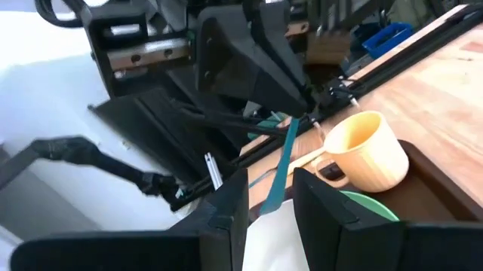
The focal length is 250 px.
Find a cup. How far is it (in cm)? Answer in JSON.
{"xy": [363, 147], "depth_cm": 30.1}
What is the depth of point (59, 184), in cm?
314.1
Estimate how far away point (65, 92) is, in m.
2.73
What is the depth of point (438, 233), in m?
0.04
